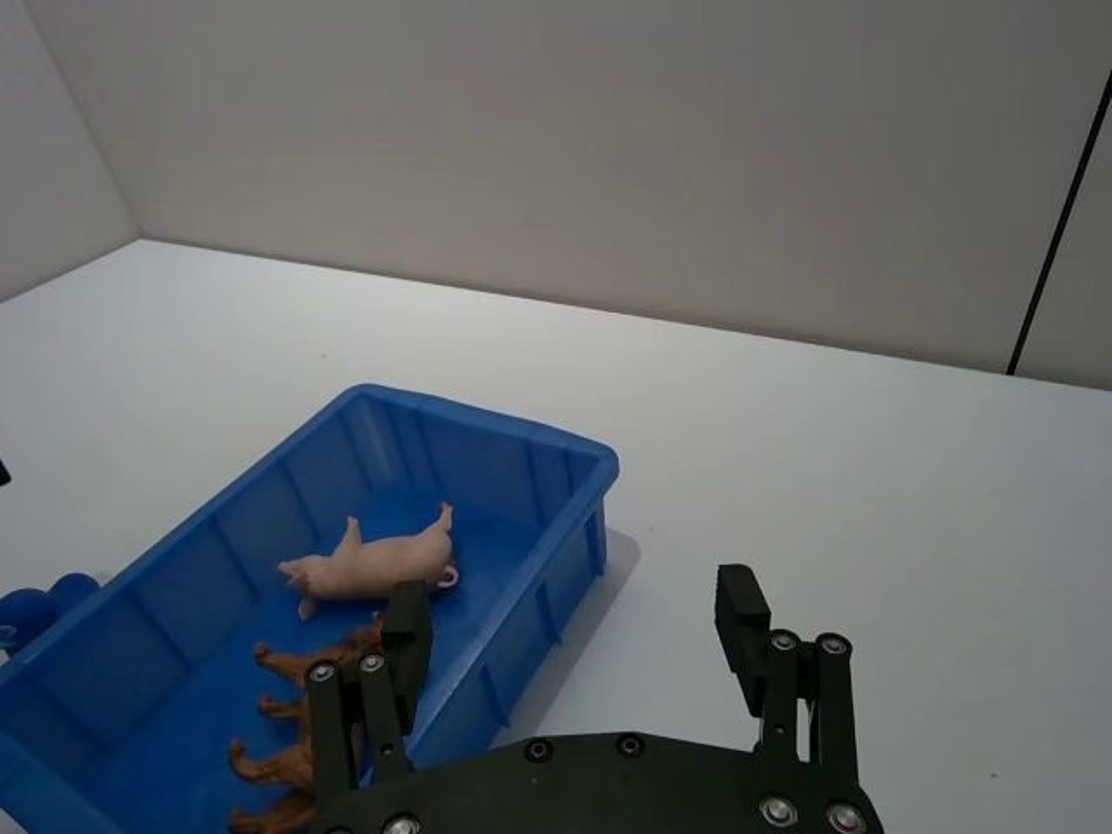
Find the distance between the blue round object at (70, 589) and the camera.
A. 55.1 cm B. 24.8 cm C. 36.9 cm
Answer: C
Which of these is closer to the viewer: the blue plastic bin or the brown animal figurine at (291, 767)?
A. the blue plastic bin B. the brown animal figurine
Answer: B
